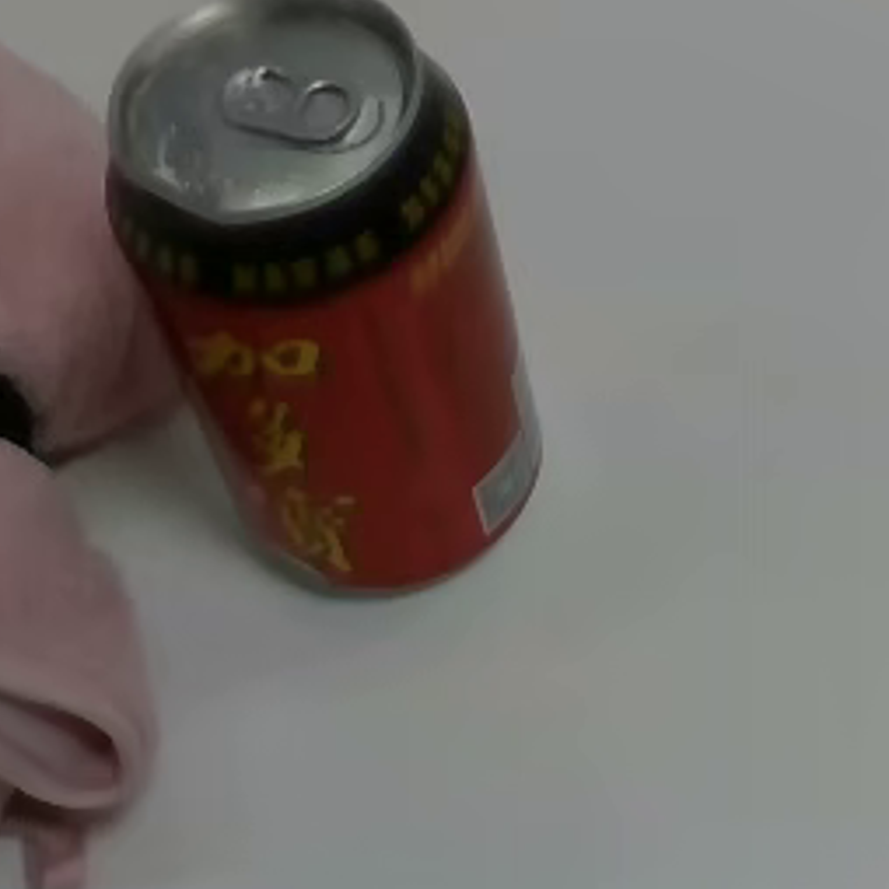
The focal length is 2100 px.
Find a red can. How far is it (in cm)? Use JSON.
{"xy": [295, 201], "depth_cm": 30.8}
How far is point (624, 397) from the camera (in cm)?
43.2
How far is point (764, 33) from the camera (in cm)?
49.3
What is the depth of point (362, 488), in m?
0.363
